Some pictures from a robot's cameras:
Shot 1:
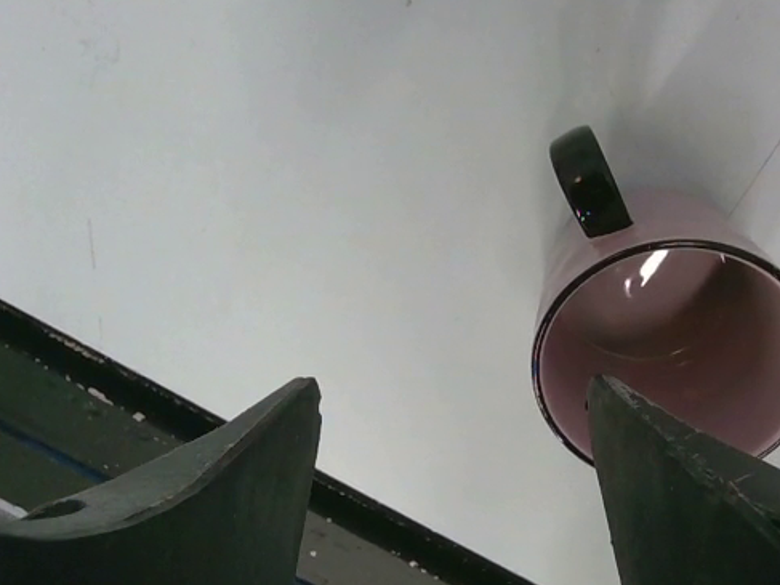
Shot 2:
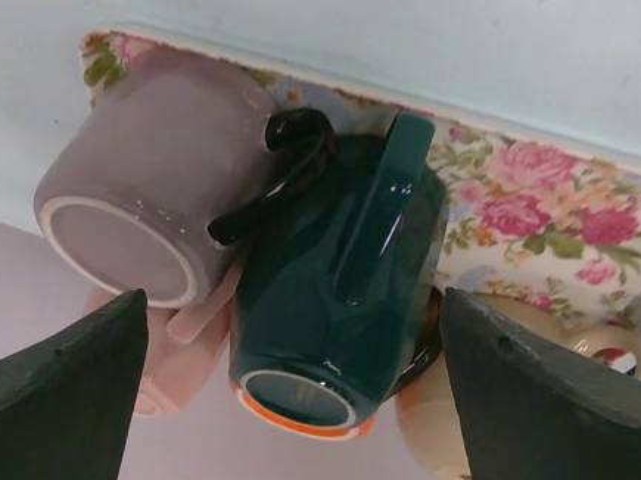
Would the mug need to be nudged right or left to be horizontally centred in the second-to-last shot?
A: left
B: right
A
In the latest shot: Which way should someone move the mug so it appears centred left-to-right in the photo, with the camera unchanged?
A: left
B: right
B
